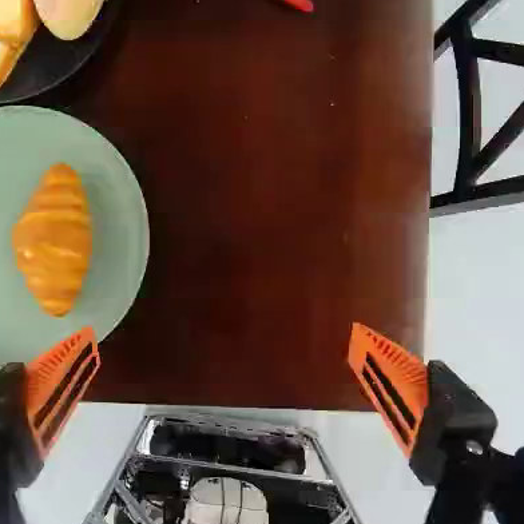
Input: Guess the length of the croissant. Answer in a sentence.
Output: It's 0.138 m long.
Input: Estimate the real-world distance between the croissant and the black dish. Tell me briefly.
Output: Best guess: 0.190 m.
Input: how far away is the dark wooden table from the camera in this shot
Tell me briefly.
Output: 0.320 m, roughly.
